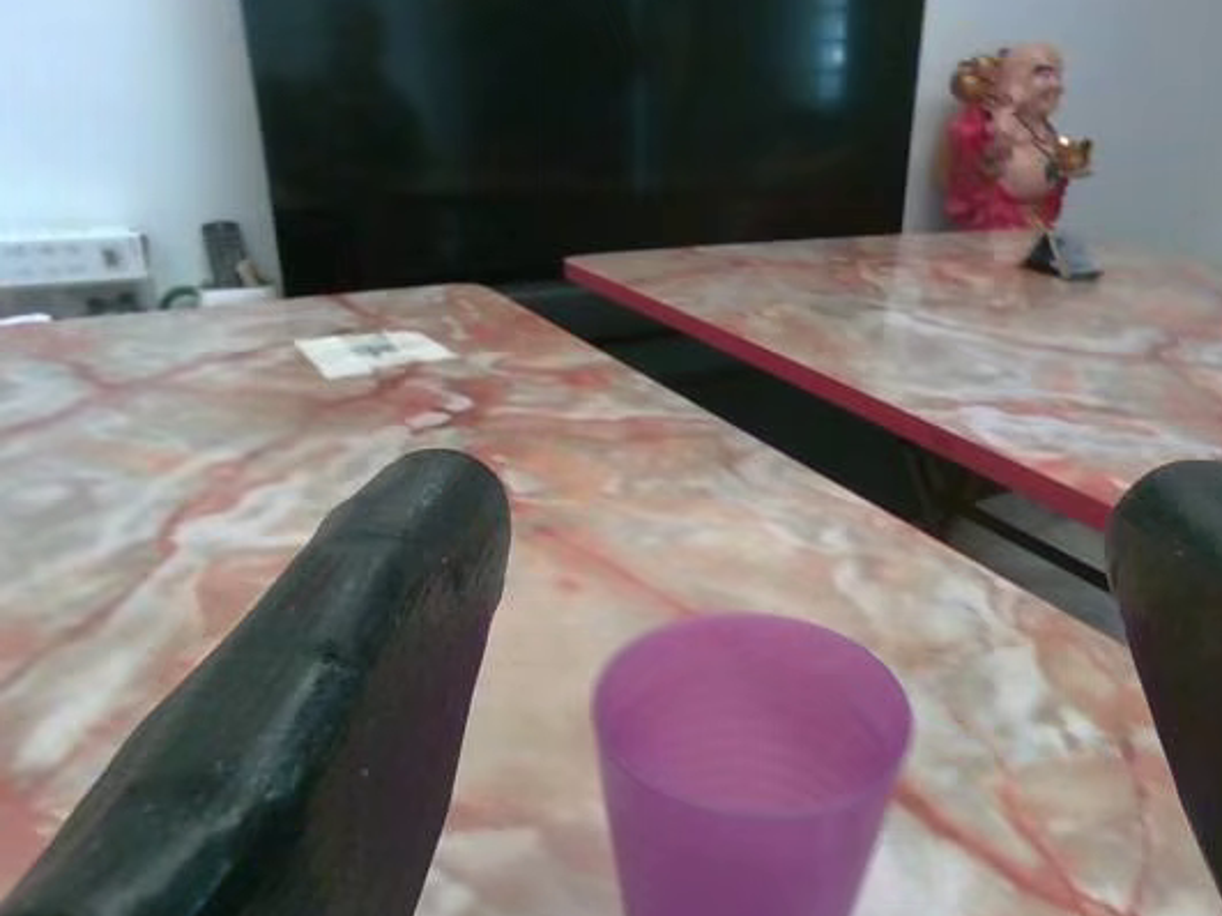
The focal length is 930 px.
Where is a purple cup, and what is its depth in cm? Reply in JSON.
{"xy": [753, 733], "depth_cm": 23.9}
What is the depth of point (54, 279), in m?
1.069
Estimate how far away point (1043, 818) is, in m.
0.292
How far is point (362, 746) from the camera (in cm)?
6.6
